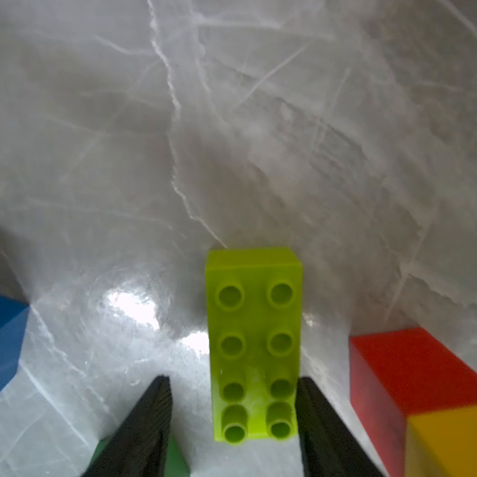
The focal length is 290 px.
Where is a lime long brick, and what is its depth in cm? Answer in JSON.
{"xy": [252, 278], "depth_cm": 9.1}
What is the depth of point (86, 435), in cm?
12.4
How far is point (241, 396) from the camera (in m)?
0.094
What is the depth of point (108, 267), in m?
0.109
